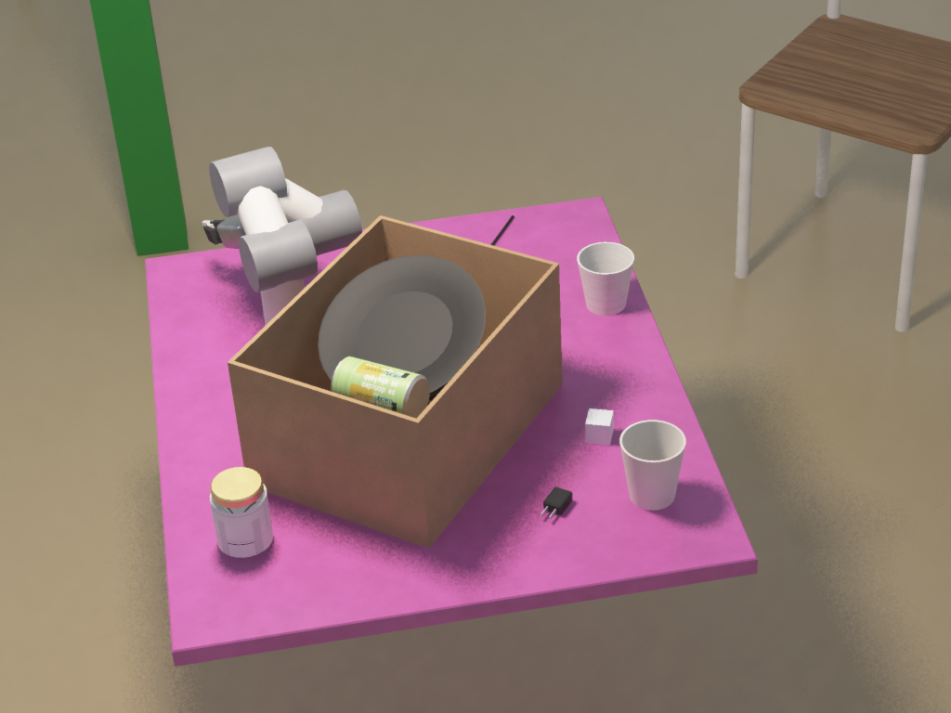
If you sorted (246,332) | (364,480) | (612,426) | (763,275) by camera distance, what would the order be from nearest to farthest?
1. (364,480)
2. (612,426)
3. (246,332)
4. (763,275)

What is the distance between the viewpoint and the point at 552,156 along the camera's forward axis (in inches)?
183.82

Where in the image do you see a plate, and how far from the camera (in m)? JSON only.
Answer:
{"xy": [406, 318], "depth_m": 2.737}

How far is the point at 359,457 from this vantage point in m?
2.585

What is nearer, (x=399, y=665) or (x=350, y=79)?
(x=399, y=665)

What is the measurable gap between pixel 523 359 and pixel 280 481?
1.254 ft

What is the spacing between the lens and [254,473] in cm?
260.1

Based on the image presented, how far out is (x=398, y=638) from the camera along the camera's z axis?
3.401m

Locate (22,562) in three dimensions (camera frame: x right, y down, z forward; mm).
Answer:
(-846, 384, 3606)

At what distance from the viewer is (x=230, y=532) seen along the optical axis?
2590 mm

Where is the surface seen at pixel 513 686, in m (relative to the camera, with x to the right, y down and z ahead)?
(0.064, 0.564, 3.296)

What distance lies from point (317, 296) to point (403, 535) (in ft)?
1.244

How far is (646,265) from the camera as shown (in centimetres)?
428.2

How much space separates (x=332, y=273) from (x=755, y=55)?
2507mm

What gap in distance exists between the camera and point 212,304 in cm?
310.3

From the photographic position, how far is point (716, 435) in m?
3.801

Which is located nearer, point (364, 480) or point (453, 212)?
point (364, 480)

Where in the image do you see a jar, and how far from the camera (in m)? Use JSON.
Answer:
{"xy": [241, 512], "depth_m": 2.568}

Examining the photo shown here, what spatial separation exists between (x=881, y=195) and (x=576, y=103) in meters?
0.839
